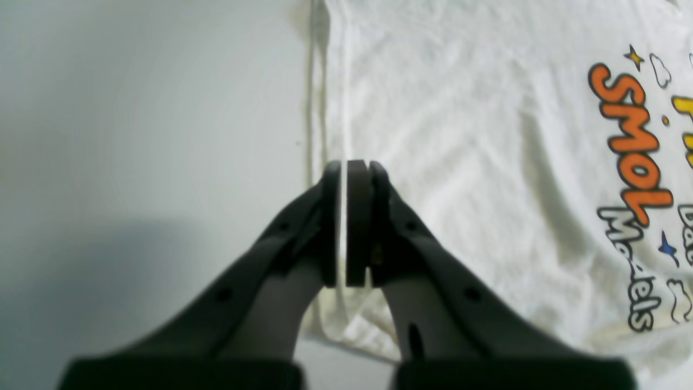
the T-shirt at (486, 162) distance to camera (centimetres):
22.5
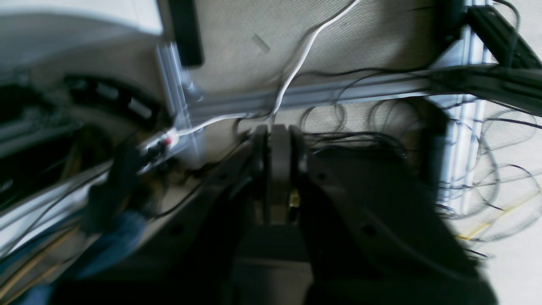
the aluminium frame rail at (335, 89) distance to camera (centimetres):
63.1
